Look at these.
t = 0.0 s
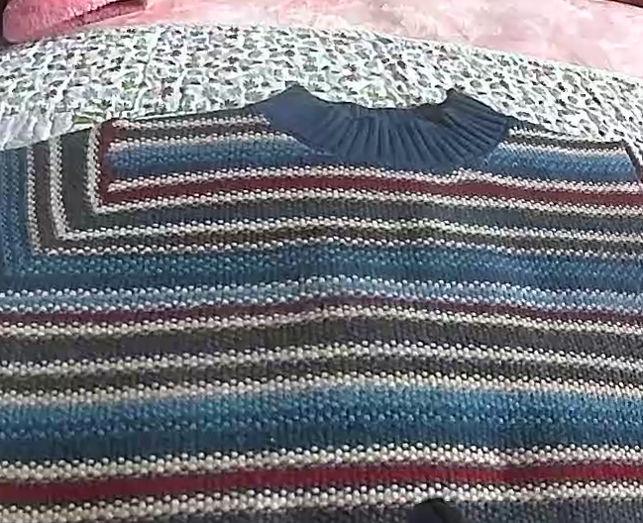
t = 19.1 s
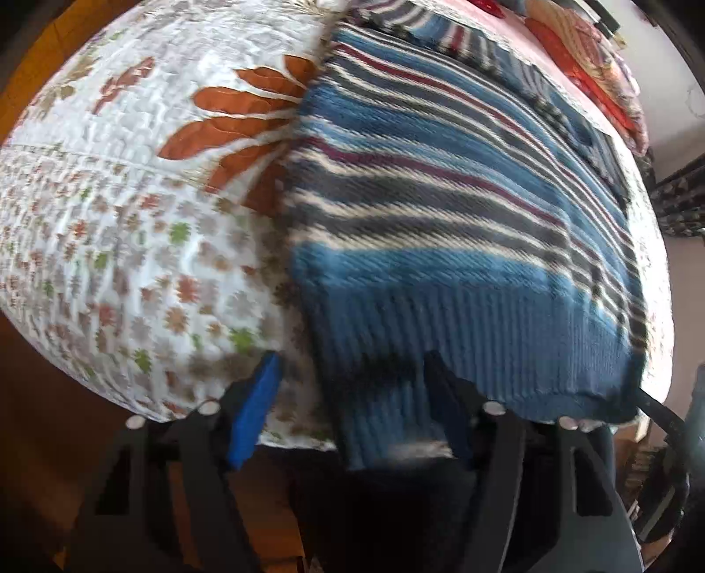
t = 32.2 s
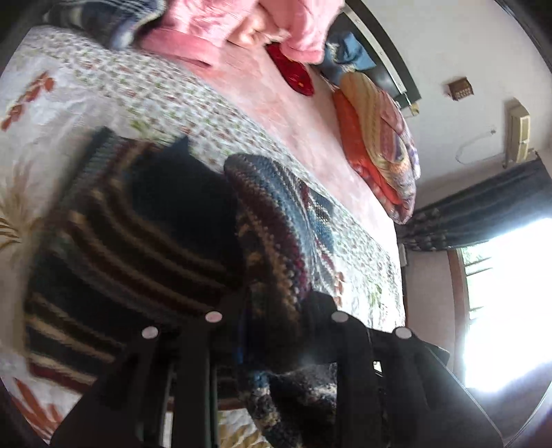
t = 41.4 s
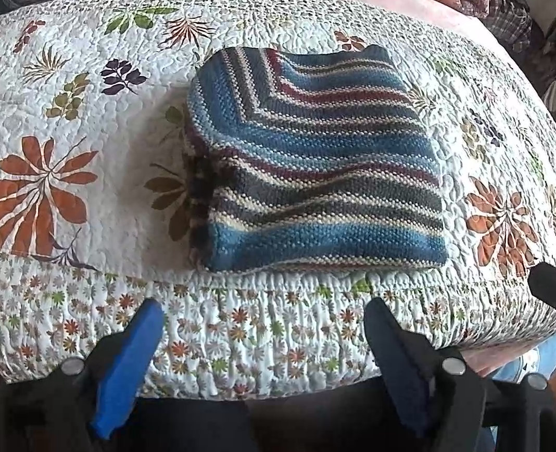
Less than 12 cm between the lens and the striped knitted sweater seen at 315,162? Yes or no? no
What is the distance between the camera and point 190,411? 25.5 cm
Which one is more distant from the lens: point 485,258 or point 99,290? point 485,258
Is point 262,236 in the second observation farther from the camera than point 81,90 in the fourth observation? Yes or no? no
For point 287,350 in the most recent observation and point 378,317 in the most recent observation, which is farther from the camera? point 287,350 in the most recent observation
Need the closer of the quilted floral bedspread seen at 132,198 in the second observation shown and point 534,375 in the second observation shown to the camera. the quilted floral bedspread seen at 132,198 in the second observation shown
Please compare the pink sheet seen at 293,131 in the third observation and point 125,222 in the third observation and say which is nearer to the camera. point 125,222 in the third observation
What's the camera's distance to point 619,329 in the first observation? 34.7 cm
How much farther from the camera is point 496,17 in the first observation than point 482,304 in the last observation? 35.2 cm
